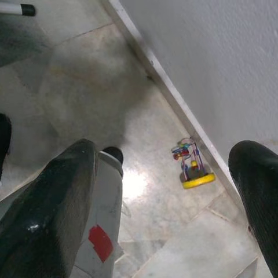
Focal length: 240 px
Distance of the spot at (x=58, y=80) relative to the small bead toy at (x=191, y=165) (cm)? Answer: 42.3 cm
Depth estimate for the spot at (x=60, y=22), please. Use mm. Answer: 627 mm
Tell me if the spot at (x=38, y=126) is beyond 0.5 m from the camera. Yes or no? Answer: Yes
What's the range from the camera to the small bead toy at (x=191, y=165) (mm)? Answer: 631 mm
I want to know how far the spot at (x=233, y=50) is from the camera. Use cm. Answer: 25.7 cm
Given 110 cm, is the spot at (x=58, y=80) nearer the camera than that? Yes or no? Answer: Yes
